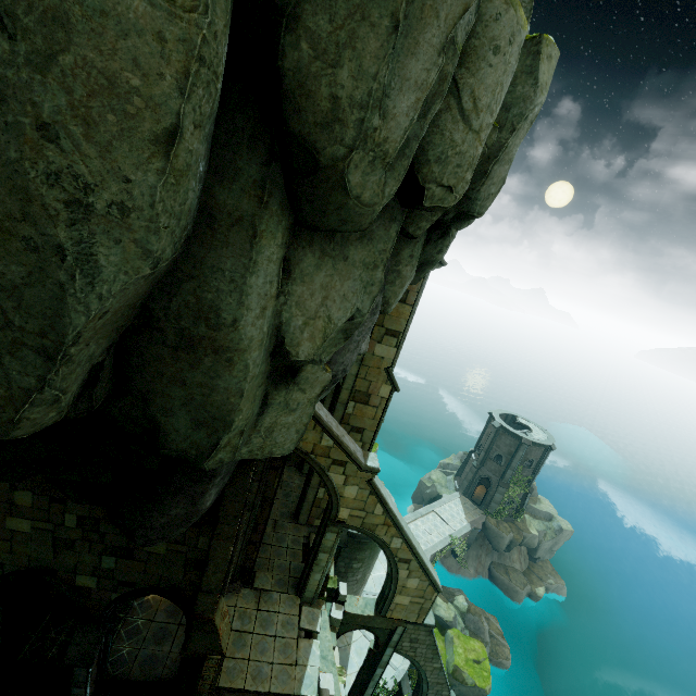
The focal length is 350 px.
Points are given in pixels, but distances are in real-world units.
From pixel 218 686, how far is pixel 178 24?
55.8ft

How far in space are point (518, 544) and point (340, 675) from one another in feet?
99.2

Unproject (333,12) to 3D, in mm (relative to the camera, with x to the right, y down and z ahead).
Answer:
(-125, -2855, 2961)

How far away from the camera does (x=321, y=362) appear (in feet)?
21.3

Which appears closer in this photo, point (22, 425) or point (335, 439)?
point (22, 425)

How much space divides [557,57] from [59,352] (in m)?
9.79

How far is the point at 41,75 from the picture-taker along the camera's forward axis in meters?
2.30

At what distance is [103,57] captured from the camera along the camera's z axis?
2375 mm

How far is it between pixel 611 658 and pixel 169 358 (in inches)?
2349

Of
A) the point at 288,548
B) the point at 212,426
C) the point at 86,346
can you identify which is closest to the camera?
the point at 86,346

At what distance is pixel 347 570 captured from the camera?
21.2 metres

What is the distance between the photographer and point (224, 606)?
10.6 m

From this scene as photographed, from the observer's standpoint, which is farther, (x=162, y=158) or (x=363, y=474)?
(x=363, y=474)

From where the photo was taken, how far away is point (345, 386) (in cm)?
1688

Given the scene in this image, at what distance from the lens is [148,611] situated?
13.3 m

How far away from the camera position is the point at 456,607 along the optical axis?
99.6 ft

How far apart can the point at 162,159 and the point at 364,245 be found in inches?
136

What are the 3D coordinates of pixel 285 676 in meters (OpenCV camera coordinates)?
(-2.28, 11.98, 12.67)

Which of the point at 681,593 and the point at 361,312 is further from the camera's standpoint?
the point at 681,593

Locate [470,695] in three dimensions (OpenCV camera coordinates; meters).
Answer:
(8.58, 24.37, 24.41)

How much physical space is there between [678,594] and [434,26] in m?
84.2

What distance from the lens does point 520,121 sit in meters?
6.97

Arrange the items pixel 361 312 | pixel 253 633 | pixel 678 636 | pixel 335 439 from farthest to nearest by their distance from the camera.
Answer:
pixel 678 636
pixel 253 633
pixel 335 439
pixel 361 312
